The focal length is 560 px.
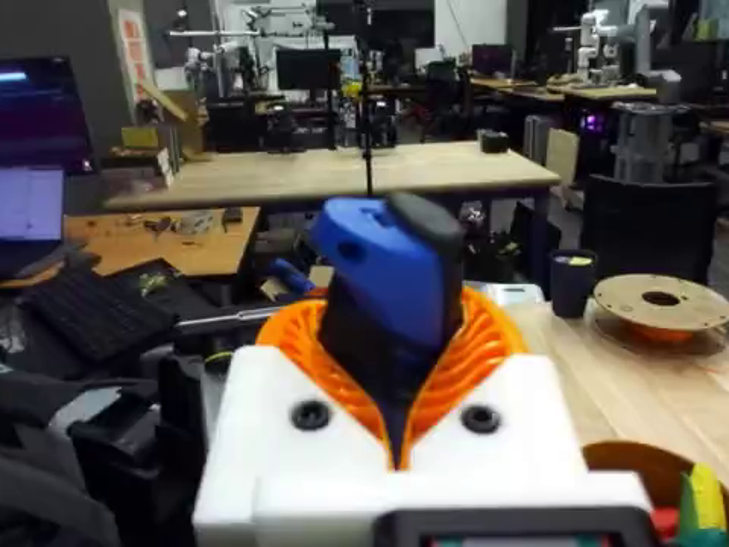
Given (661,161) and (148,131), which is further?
(661,161)

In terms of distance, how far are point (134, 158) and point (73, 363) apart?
206.5 cm

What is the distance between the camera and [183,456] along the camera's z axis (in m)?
0.355

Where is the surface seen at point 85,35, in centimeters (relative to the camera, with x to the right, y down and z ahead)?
(-175.7, -150.4, 354.0)

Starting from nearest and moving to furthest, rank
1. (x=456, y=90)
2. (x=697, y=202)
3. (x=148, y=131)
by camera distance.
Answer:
1. (x=697, y=202)
2. (x=148, y=131)
3. (x=456, y=90)

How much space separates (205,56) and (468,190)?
155.67 inches

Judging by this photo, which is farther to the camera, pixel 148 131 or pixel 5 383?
pixel 148 131

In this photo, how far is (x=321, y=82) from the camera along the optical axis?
15.413ft

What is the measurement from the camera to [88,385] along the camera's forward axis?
0.440 m

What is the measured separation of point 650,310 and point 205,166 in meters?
2.739

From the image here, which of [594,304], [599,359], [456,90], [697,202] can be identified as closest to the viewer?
[599,359]

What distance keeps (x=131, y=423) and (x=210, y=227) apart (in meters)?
1.647

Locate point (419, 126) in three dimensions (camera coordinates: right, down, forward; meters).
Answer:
(0.562, -1.486, 5.582)

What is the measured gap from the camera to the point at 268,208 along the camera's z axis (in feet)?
8.060

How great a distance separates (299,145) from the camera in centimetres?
346.7

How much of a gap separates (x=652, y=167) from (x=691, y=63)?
91.1 cm

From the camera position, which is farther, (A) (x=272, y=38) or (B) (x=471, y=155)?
(A) (x=272, y=38)

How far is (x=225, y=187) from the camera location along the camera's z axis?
2662mm

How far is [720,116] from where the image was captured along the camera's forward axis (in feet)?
12.951

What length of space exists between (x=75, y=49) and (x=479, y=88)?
3.561m

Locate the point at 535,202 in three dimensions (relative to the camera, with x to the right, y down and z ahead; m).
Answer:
(0.785, -0.325, 2.523)

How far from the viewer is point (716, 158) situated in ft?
13.999

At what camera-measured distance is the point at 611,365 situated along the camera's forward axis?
2.701ft
